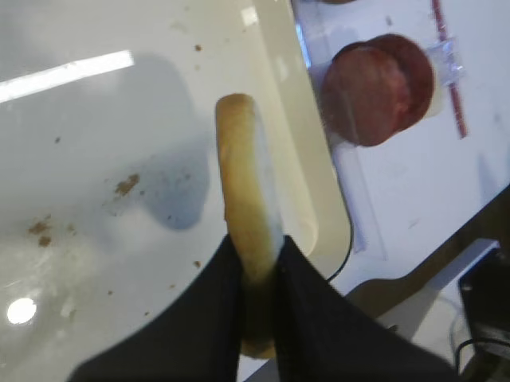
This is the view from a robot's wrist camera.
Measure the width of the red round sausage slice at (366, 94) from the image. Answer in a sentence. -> A grasp on the red round sausage slice at (366, 94) requires a jaw opening of about 2.2 inches.
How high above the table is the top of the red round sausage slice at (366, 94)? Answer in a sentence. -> Measured up from the table, the highest point of the red round sausage slice at (366, 94) is at 2.7 inches.
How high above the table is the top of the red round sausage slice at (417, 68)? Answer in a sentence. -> The top of the red round sausage slice at (417, 68) is 2.7 inches above the table.
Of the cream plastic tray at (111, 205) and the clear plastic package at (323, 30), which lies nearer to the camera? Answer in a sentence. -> In the comparison between the cream plastic tray at (111, 205) and the clear plastic package at (323, 30), the closer to the camera is the cream plastic tray.
